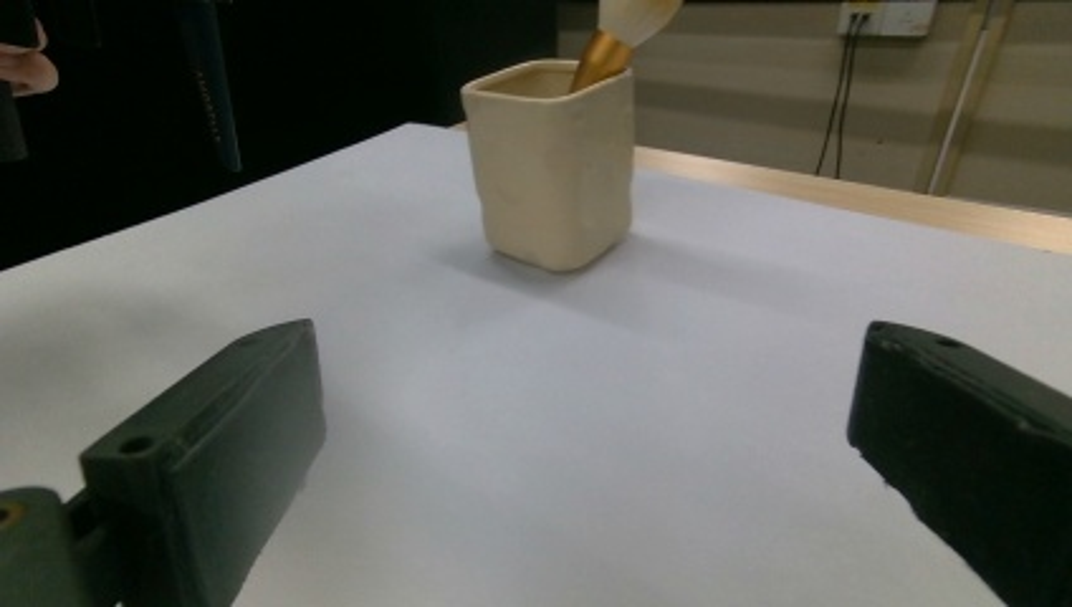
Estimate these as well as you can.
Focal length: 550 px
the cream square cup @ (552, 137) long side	0.136 m.
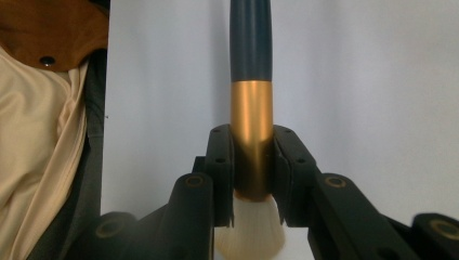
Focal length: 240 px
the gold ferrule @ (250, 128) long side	0.040 m.
